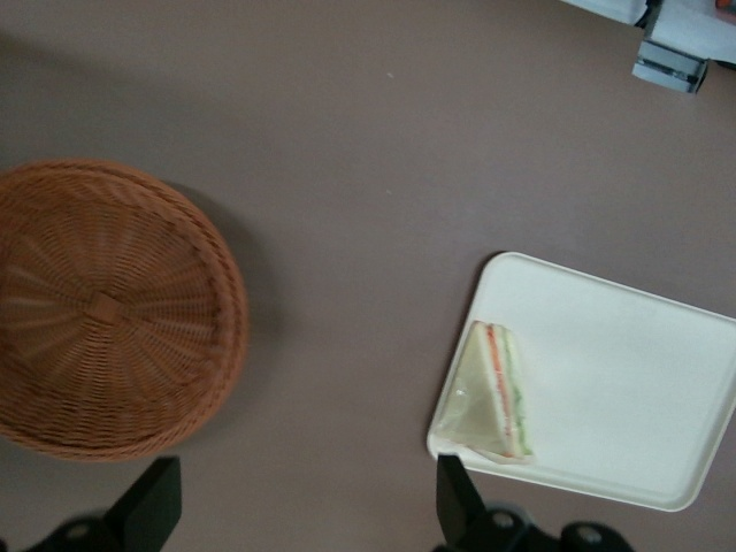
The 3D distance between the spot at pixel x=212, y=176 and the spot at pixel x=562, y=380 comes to 18 inches.
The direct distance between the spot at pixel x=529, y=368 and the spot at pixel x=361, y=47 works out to 16 inches.
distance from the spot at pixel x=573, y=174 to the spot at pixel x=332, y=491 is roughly 18 inches
